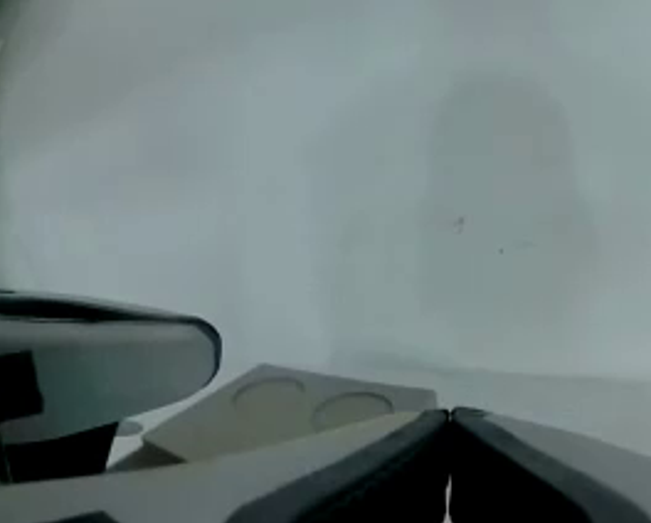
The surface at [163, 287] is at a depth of 35.2 in.
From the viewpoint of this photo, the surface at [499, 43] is 15.2 in away.
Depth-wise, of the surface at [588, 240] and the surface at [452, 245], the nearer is the surface at [588, 240].
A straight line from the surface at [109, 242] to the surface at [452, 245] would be 37.4 in long.
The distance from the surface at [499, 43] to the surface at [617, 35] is 6.0 in.
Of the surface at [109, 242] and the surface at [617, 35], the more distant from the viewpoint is the surface at [109, 242].
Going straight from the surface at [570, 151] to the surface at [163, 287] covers 34.3 in.
